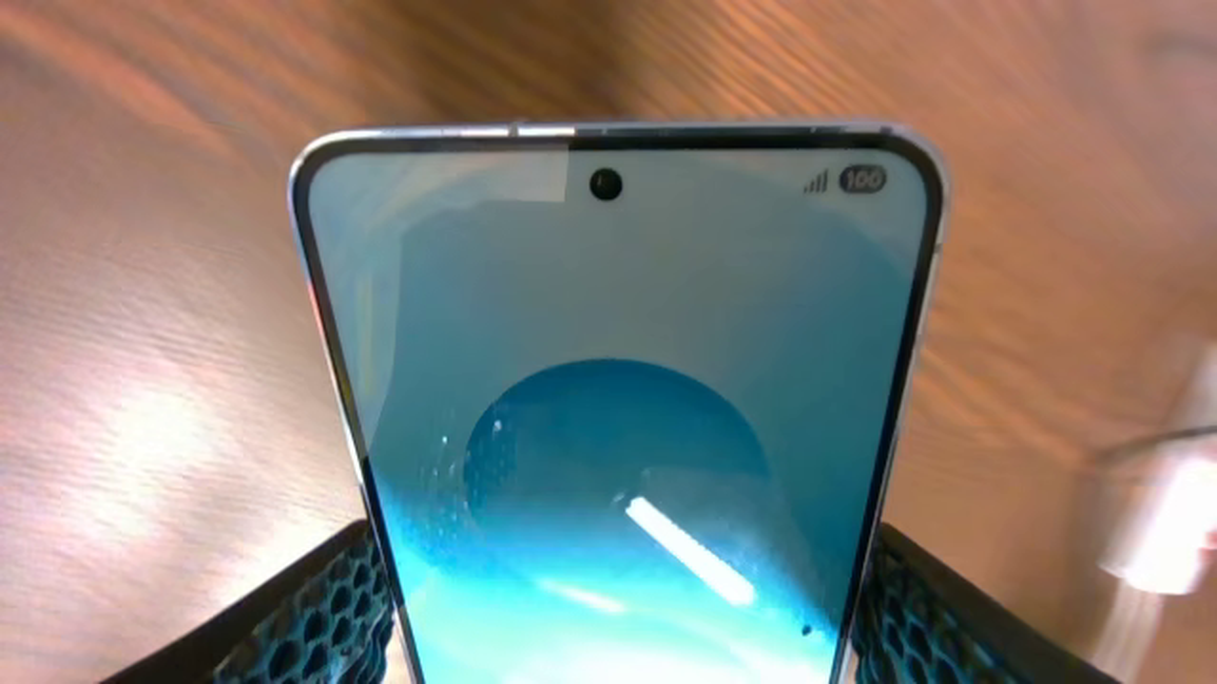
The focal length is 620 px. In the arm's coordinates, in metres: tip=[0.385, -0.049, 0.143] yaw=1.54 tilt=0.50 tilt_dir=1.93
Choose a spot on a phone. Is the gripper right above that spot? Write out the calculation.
Phone: at (618, 295)
Going straight down, the gripper lands at: (607, 561)
Offset right in the image: about -0.005 m
Offset up in the image: about 0.044 m
Image right, in the arm's axes = (cos(yaw), sin(yaw)) = (cos(1.54), sin(1.54)) = (0.031, 1.000)
Image up, in the arm's axes = (-sin(yaw), cos(yaw)) = (-1.000, 0.031)
Move = offset right * image right + offset up * image up = -0.005 * (0.031, 1.000) + 0.044 * (-1.000, 0.031) = (-0.044, -0.004) m
New position = tip + move = (0.385, -0.049) + (-0.044, -0.004) = (0.341, -0.053) m
Distance to move = sqrt((-0.044)^2 + (-0.004)^2) = 0.044 m
Lined up (within 0.02 m)? 0.044 >= 0.02, so no
